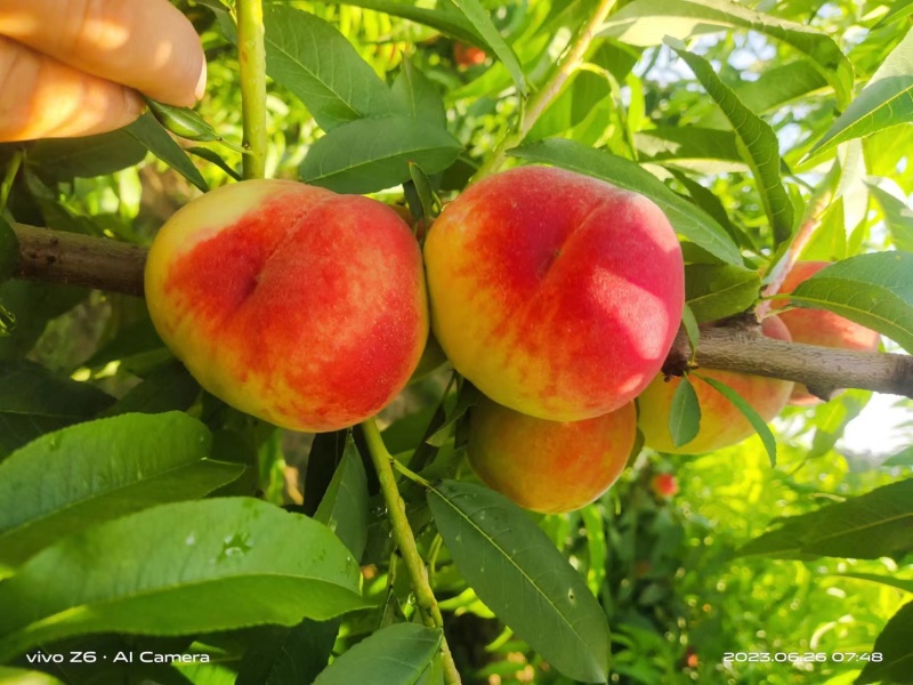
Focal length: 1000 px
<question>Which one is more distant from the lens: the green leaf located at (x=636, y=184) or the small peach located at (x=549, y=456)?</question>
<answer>small peach</answer>
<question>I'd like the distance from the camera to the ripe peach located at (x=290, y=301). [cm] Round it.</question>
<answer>24</answer>
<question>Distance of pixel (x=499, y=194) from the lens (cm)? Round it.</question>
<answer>26</answer>
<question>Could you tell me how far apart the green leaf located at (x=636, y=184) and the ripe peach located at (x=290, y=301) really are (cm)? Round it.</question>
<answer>10</answer>
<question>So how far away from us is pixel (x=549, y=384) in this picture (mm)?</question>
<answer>253</answer>
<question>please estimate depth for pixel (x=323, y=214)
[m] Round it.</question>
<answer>0.25</answer>
